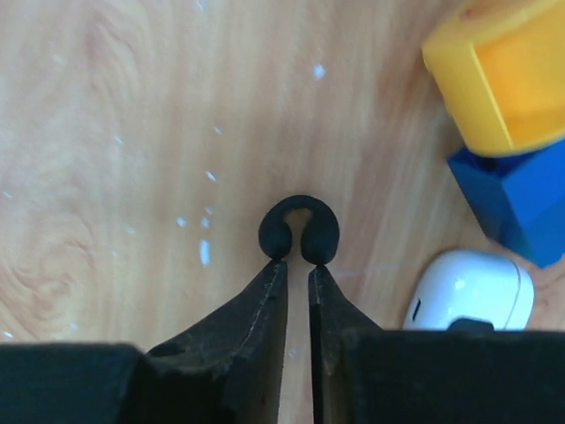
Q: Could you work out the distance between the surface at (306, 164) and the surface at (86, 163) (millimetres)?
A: Roughly 68 millimetres in a straight line.
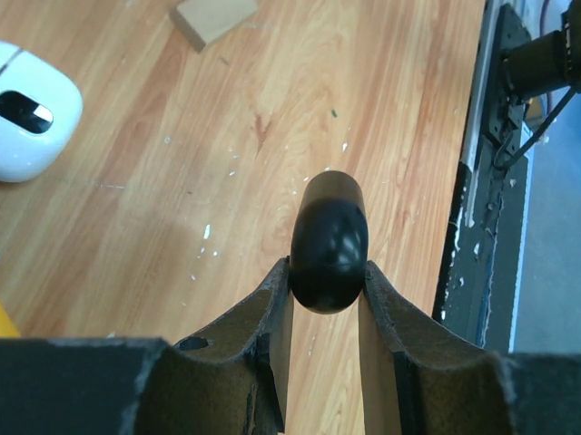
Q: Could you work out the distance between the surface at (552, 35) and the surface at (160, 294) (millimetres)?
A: Roughly 457 millimetres in a straight line.
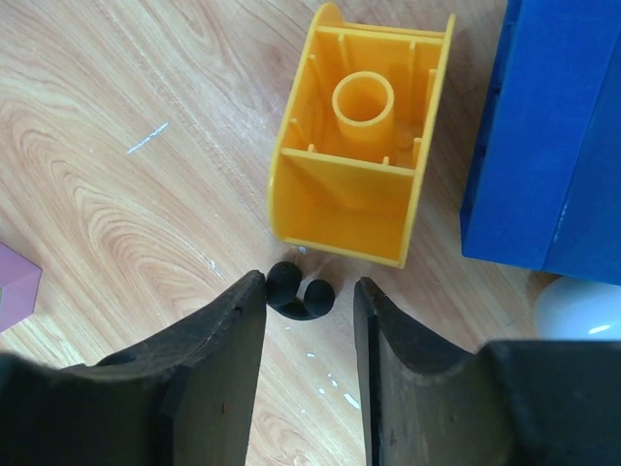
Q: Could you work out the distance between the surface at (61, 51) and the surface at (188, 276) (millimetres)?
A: Roughly 97 millimetres in a straight line.
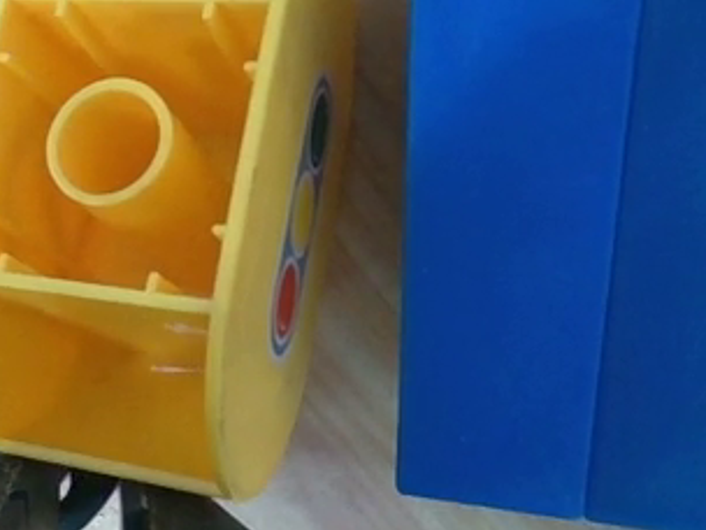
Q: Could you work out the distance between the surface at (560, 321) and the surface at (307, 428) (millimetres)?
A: Roughly 57 millimetres in a straight line.
